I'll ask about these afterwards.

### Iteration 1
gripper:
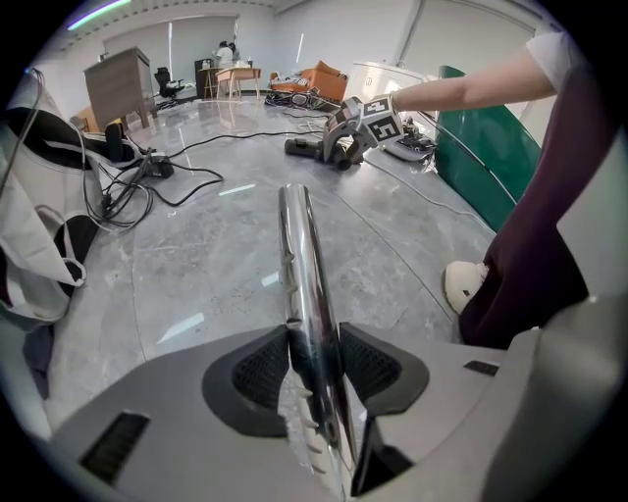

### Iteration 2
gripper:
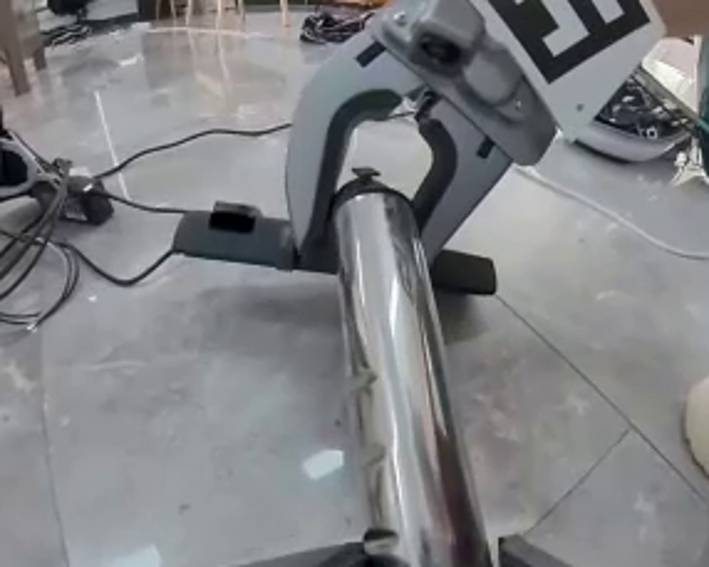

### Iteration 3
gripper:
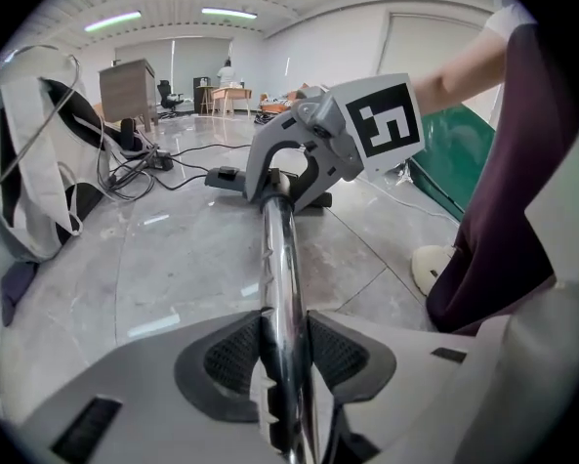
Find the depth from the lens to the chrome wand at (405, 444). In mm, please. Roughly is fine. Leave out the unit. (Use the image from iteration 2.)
92
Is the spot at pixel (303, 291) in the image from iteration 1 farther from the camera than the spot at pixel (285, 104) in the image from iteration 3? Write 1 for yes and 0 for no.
0
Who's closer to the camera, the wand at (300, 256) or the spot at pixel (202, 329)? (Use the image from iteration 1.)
wand at (300, 256)
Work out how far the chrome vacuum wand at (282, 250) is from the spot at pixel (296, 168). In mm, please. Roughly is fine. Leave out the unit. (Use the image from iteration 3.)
452
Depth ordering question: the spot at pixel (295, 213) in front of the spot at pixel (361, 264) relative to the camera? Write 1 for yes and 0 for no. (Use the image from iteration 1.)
1
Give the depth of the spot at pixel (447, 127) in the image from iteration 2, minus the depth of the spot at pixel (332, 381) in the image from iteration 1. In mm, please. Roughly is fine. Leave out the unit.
107
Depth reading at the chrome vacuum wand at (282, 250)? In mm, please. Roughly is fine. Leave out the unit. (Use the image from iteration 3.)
115
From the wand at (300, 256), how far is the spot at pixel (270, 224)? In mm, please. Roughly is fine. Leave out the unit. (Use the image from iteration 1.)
152
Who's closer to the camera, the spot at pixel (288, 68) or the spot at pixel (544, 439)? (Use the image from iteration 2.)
spot at pixel (544, 439)
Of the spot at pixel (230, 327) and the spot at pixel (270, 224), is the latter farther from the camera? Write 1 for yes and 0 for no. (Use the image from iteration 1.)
1
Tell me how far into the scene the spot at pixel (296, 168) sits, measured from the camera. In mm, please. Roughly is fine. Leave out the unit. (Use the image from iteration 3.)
498
